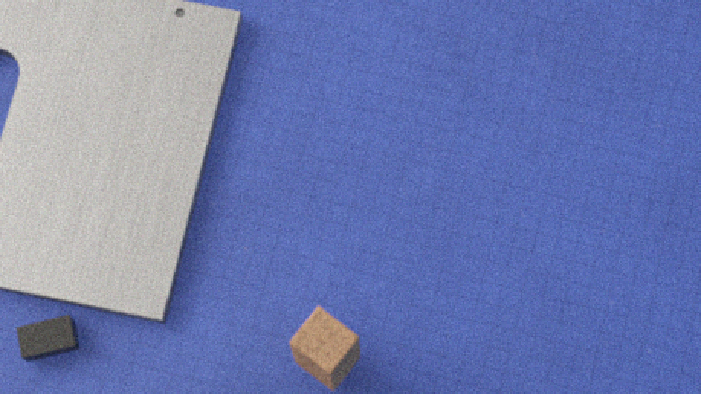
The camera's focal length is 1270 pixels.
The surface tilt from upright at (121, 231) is 90°.
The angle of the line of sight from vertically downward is 17°.
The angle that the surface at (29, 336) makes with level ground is 0°.
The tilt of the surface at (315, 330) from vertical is 90°.
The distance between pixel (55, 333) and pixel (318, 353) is 16 cm.
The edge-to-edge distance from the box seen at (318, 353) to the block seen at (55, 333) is 12 cm.
